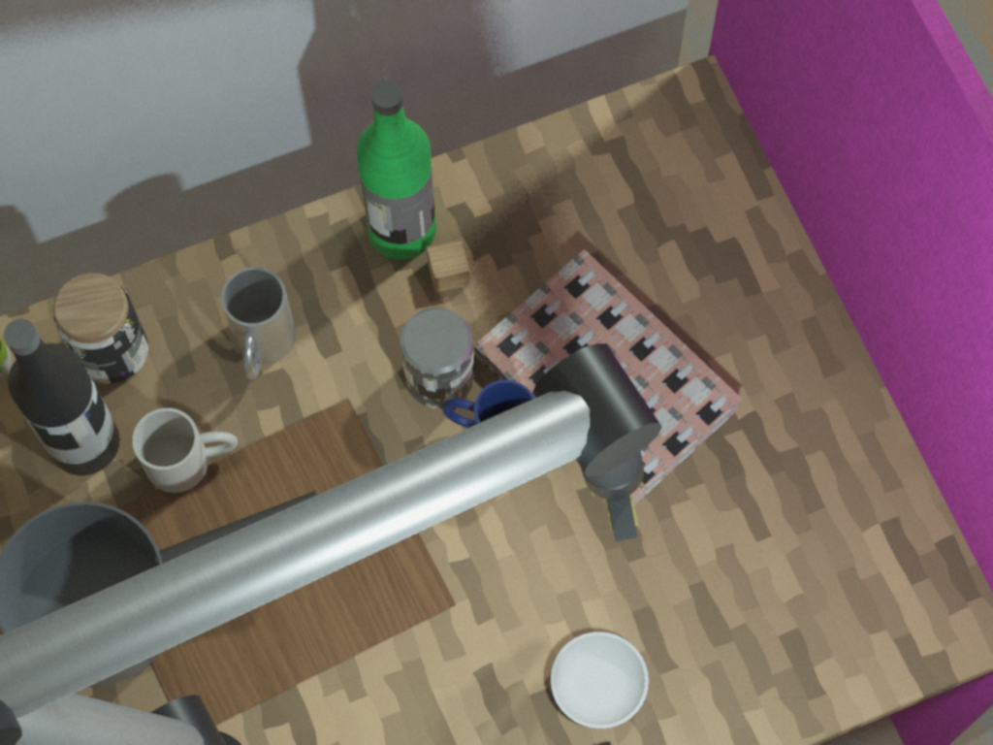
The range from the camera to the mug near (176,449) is 210 centimetres.
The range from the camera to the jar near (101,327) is 203 centimetres.
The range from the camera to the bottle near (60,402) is 192 centimetres.
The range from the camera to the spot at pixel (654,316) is 213 centimetres.
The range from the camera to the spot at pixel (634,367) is 211 centimetres.
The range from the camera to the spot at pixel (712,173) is 223 centimetres.
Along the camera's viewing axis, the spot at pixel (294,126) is 227 centimetres out.
